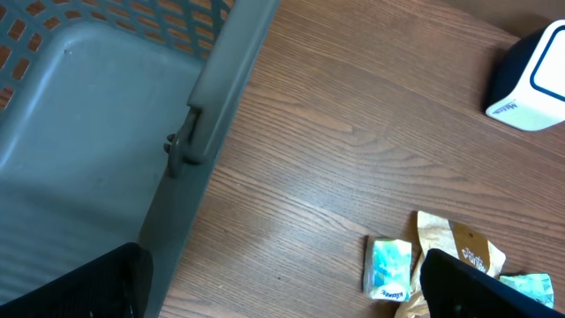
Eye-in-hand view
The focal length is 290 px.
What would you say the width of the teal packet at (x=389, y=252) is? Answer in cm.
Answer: The teal packet at (x=389, y=252) is approximately 5.4 centimeters in width.
